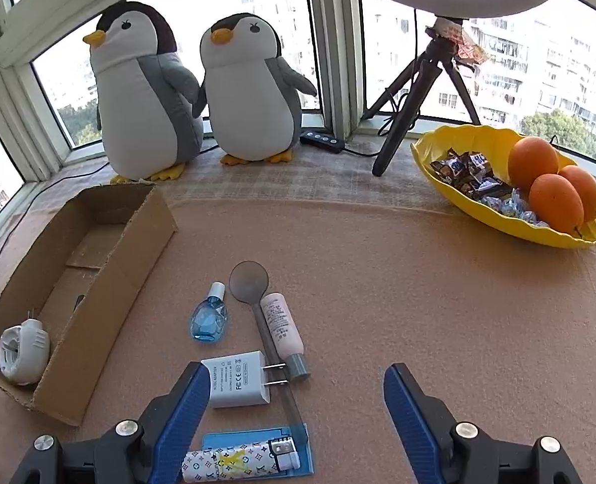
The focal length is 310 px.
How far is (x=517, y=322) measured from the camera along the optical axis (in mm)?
214

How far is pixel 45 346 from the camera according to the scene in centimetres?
22.1

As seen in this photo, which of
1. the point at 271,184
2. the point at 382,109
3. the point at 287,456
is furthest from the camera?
the point at 382,109

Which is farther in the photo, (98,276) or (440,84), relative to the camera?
(440,84)

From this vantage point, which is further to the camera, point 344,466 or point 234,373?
point 234,373

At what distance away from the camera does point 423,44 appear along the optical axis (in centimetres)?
35.2

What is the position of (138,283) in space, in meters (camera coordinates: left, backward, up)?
(0.160, -0.279, -0.037)

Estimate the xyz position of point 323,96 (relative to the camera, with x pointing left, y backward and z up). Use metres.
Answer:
(-0.036, -0.419, 0.216)

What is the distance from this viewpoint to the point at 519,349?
7.73 inches

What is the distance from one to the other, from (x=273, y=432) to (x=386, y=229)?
0.709 feet

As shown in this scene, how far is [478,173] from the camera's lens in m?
0.306

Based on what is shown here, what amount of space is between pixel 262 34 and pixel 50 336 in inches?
16.70

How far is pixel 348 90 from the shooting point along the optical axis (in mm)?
399

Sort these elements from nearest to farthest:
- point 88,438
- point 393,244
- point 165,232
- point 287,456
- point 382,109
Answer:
point 287,456 < point 88,438 < point 393,244 < point 165,232 < point 382,109

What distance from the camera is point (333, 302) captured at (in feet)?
0.829

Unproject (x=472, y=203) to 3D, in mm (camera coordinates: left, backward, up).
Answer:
(-158, -249, 40)

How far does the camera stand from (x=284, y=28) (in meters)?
0.381

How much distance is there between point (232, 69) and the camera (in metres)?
0.334

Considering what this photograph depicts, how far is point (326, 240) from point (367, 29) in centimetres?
31.5

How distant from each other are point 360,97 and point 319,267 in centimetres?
28.4

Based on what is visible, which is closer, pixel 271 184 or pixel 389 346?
pixel 389 346

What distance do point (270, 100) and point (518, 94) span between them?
0.391 meters
